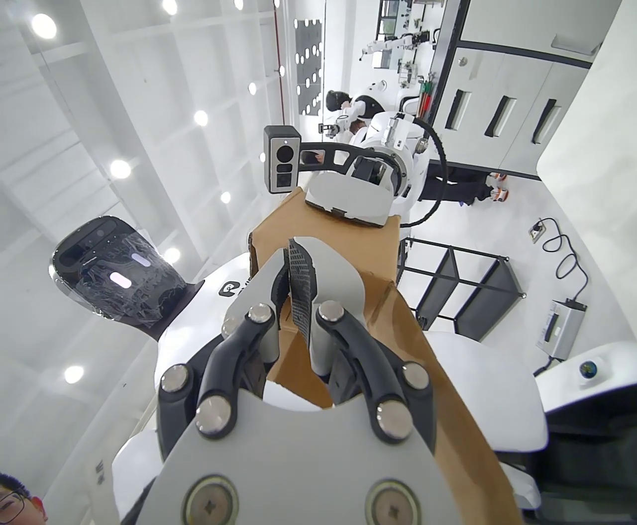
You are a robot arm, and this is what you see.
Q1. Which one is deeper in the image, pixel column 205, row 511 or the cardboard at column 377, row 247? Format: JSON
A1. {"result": "cardboard at column 377, row 247"}

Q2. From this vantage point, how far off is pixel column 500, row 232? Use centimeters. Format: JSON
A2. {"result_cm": 198.0}

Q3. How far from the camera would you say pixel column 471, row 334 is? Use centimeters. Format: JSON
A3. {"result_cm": 204.3}

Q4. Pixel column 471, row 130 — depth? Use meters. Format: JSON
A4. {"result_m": 0.779}

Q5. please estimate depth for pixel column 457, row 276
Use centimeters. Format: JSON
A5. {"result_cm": 158.1}

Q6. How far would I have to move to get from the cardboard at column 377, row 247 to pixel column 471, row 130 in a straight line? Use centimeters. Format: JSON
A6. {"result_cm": 92.8}

